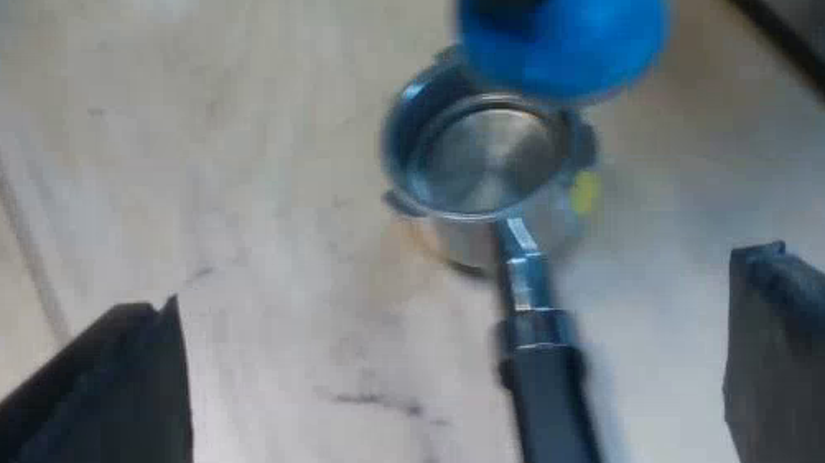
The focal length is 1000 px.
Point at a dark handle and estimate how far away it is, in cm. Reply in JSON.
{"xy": [542, 376], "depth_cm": 26.2}
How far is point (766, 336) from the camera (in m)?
0.098
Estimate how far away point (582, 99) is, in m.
0.230
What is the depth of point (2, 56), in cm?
36.7
